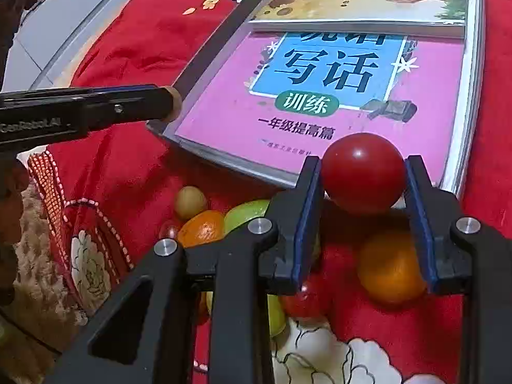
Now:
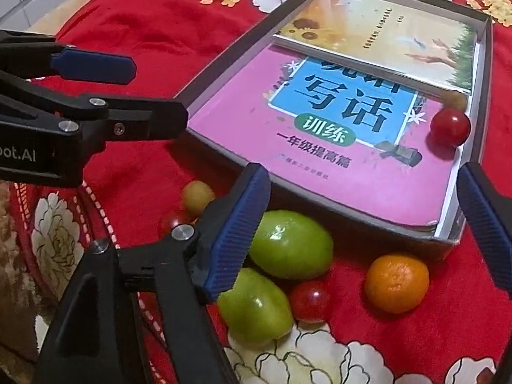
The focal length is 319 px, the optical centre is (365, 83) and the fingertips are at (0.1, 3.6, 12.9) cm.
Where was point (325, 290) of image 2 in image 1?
[315, 283]
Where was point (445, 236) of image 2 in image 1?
[453, 191]
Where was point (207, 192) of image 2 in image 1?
[197, 196]
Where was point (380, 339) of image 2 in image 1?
[385, 334]
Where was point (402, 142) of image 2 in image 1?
[393, 96]
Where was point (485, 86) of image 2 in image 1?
[480, 10]
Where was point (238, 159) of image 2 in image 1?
[220, 155]
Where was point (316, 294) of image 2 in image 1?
[305, 288]
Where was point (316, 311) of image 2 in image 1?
[306, 307]
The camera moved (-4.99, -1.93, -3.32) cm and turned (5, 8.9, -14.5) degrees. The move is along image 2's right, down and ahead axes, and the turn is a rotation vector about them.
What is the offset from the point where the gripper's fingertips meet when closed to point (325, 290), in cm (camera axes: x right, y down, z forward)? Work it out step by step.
Same point in image 1: (315, 283)
Lens distortion: too large to triangulate
Depth ≈ 15.5 cm
Right of the camera ≈ -2.4 cm
Down from the camera ≈ 12.0 cm
Offset = (right, down, depth) - fingertips = (-2.4, 12.0, 15.5) - (0.1, 3.6, 12.9) = (-2.5, 8.4, 2.6) cm
Between the fingers? no
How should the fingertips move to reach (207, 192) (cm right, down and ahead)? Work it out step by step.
Same point in image 1: (197, 196)
Lens distortion: too large to triangulate
Depth ≈ 19.0 cm
Right of the camera ≈ -10.9 cm
Down from the camera ≈ 7.5 cm
Offset = (right, down, depth) - fingertips = (-10.9, 7.5, 19.0) - (0.1, 3.6, 12.9) = (-11.0, 3.9, 6.1) cm
Between the fingers? no
